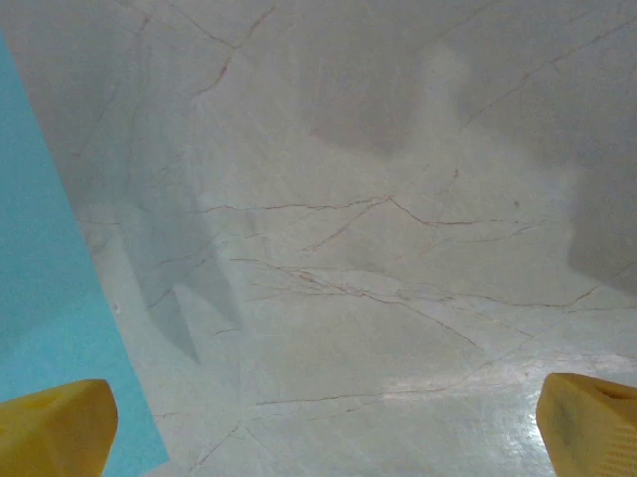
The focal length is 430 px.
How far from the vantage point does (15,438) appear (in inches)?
2.64

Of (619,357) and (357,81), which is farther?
(357,81)

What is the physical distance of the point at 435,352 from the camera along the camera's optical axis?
0.148 metres

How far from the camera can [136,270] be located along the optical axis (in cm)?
23.7

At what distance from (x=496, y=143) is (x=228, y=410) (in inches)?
6.98

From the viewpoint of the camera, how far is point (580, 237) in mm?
118

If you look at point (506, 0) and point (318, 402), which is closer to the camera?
point (506, 0)

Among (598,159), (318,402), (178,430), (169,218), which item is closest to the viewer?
(598,159)

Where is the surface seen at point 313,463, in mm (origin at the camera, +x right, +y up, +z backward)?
(-2, -102, -191)

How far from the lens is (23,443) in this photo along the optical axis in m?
0.068

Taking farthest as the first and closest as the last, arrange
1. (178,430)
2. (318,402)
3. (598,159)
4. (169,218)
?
(178,430) → (169,218) → (318,402) → (598,159)

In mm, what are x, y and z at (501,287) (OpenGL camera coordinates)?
(57, -15, -132)

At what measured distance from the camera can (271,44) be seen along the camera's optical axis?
0.161 meters

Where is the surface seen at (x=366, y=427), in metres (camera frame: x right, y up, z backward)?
(0.019, -0.076, -0.171)

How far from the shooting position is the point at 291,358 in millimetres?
186

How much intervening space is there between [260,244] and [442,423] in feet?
0.325

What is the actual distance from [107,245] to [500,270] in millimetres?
214

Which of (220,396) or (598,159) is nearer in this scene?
(598,159)

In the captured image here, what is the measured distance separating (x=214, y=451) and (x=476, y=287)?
0.571ft

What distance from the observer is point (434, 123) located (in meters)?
0.134

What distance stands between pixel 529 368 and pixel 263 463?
14.0 centimetres

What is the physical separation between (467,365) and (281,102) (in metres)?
0.117

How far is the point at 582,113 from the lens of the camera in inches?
4.42
